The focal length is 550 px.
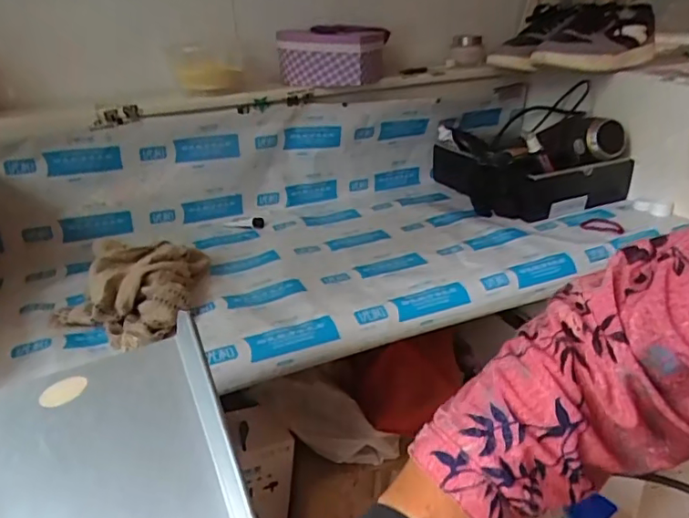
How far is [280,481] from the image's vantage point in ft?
2.990

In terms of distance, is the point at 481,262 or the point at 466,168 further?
the point at 466,168

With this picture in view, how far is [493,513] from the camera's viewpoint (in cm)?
25.9

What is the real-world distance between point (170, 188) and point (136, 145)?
0.091m

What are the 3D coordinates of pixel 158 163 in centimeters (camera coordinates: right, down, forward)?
(-28.8, -14.7, 84.4)

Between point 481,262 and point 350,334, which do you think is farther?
point 481,262

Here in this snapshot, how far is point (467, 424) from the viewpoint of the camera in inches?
10.75

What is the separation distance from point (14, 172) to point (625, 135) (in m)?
0.939

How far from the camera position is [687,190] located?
86.6 cm

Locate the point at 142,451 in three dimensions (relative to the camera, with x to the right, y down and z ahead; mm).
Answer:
(-144, 138, 391)

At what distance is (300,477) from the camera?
917 millimetres

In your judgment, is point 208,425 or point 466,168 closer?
point 208,425

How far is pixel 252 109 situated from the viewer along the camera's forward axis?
87.3cm

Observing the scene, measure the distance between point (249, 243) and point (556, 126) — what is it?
0.564 meters

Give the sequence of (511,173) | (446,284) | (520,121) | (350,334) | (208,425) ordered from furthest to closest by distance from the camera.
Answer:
(520,121) → (511,173) → (446,284) → (350,334) → (208,425)

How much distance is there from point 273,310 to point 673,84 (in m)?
0.704

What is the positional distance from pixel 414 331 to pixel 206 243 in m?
0.365

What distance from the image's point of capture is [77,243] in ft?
2.748

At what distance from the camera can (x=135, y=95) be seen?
87.8 cm

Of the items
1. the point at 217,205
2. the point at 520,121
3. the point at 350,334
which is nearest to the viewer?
the point at 350,334

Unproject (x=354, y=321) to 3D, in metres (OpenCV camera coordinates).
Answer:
(0.012, 0.071, 0.623)

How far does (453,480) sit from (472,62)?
95.0cm

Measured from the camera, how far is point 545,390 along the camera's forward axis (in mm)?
271
